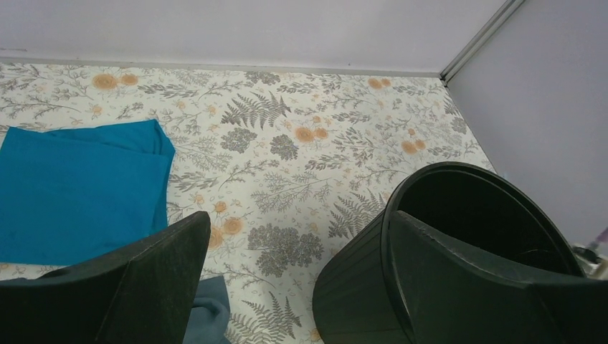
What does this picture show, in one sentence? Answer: A robot or hand-held gripper's view of a botanical-patterned surface with blue-toned cloths on the left and a dark open container on the right.
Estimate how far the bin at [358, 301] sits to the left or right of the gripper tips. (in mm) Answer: 57 to the right
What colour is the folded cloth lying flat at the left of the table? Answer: Teal blue
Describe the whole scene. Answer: A surface with a pale covering printed with ferns, leaves and orange flowers stands against plain light walls. A flat teal cloth lies on the left with a duller grey-blue cloth partly visible below it, and a large dark round container stands on the right. Two dark gripper fingers reach in from the bottom of the view.
